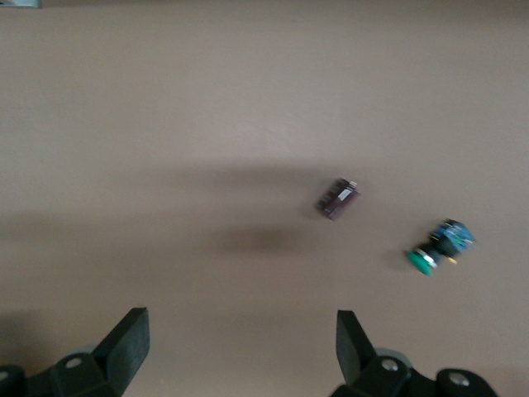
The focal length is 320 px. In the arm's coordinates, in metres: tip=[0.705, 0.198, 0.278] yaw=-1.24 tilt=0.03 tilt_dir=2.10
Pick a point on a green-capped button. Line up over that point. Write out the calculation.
Green-capped button: pixel (437, 246)
Spot straight below the gripper: (263, 218)
Gap right in the image ≈ 0.232 m
Gap up in the image ≈ -0.038 m
Image right, in the arm's axes = (cos(yaw), sin(yaw)) = (cos(-1.24), sin(-1.24)) = (0.325, -0.946)
Image up, in the arm's axes = (-sin(yaw), cos(yaw)) = (0.946, 0.325)
Move = gap right × image right + gap up × image up = 0.232 × (0.325, -0.946) + (-0.038) × (0.946, 0.325) = (0.039, -0.232) m
Goal = tip + move = (0.705, 0.198) + (0.039, -0.232) = (0.744, -0.034) m
Distance to move = √(0.039² + (-0.232)²) = 0.235 m
Lined up before moving (within 0.02 m)? 0.235 ≥ 0.02, so no
